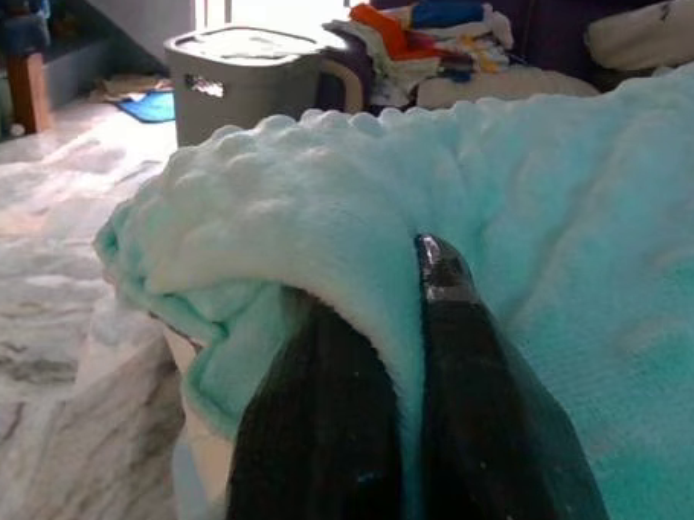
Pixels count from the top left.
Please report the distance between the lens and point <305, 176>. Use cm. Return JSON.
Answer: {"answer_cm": 10.3}
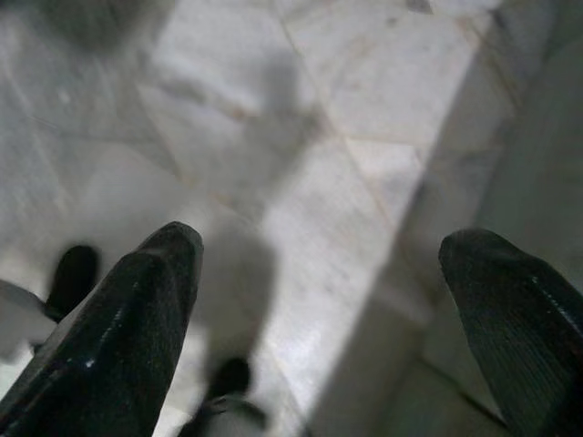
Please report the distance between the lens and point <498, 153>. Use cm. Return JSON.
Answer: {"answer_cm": 76.5}
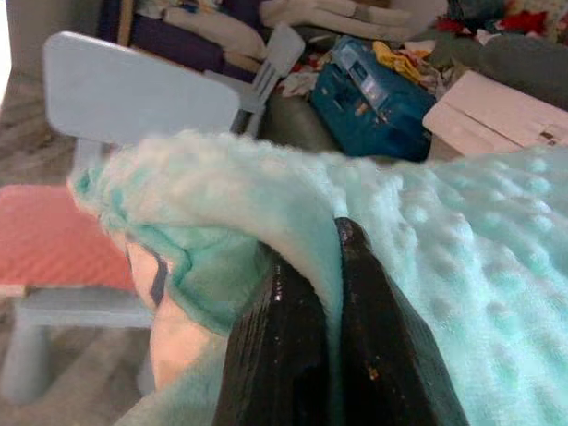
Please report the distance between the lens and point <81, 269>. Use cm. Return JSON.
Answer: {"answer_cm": 67.4}
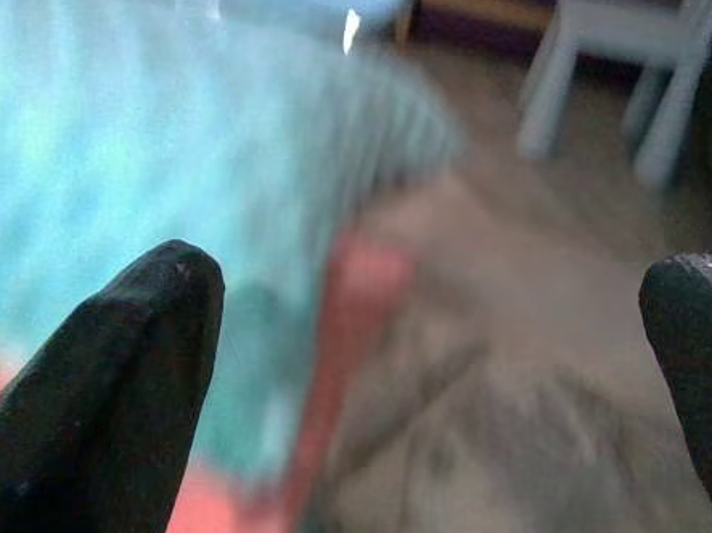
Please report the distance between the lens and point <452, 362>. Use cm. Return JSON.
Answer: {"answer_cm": 85.3}
